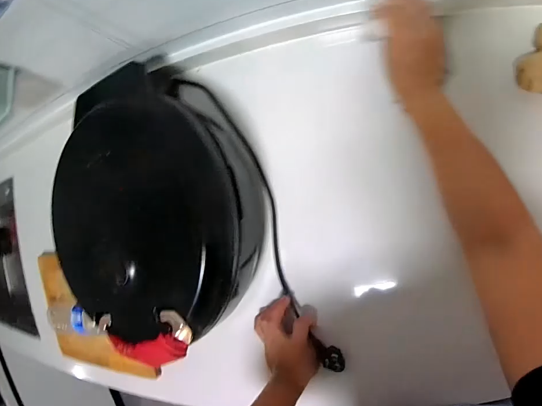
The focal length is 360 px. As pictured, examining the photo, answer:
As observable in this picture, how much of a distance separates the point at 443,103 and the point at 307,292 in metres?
0.31

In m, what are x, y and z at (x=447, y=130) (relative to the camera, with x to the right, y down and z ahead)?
(0.192, -0.080, 0.349)

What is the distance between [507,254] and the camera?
0.26 metres

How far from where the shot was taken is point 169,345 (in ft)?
1.35

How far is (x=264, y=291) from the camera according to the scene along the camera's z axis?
0.51 meters

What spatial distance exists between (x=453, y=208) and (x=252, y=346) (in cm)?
39.3

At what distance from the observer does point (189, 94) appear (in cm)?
54.5

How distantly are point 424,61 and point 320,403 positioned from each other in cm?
49.7

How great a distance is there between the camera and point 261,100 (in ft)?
1.62

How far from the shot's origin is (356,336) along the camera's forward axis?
1.513ft

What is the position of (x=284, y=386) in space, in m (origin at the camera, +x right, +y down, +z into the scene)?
(0.004, 0.267, 0.472)

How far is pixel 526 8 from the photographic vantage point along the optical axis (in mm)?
343

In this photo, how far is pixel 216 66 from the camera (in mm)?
518

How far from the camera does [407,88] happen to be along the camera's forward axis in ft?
1.24

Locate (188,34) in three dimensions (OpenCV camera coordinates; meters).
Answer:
(-0.134, -0.236, 0.468)
